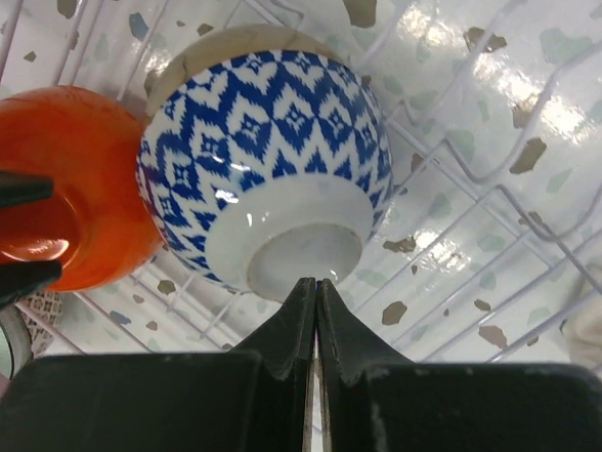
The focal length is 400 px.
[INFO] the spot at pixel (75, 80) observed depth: 27 cm
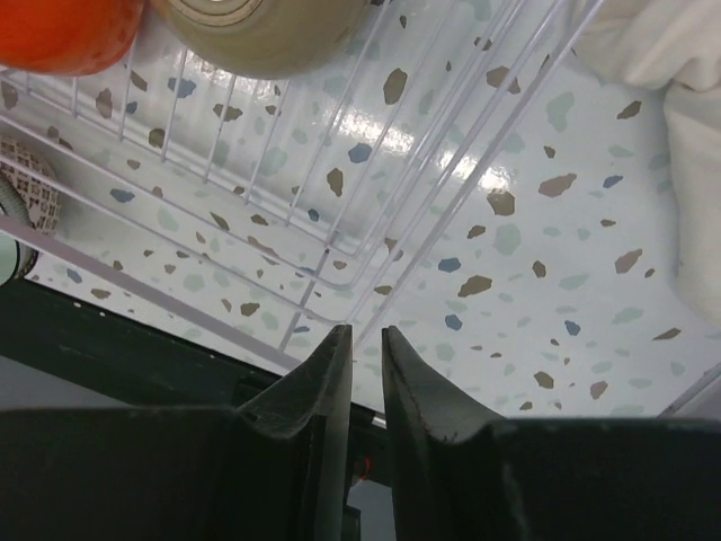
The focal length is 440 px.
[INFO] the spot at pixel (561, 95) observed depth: 25 cm
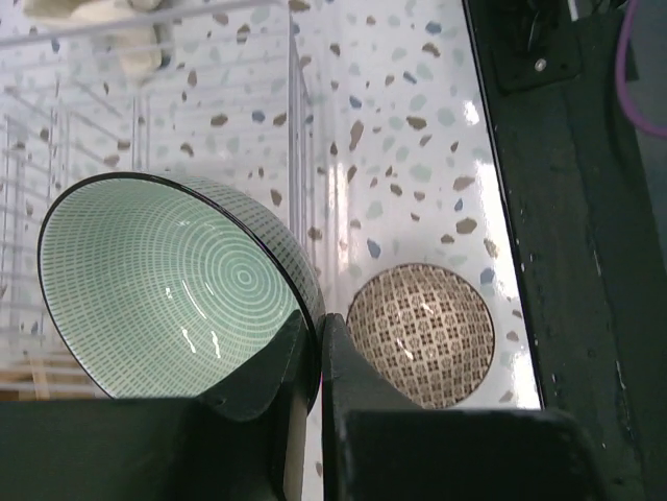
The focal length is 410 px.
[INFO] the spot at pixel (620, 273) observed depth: 34 cm
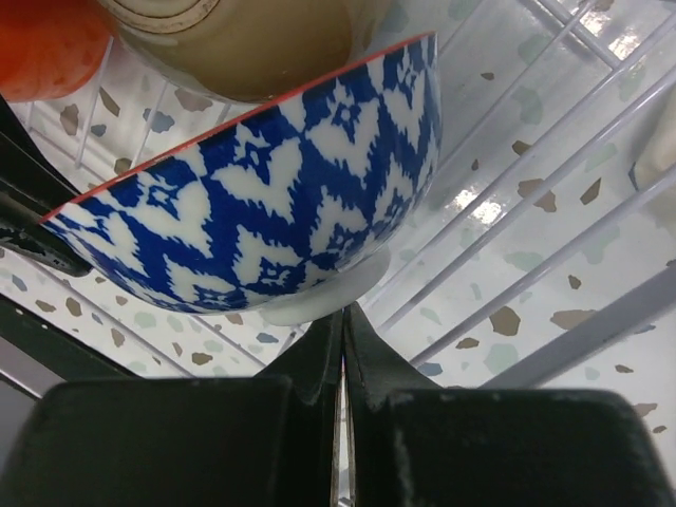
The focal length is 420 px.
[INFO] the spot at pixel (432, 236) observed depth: 21 cm
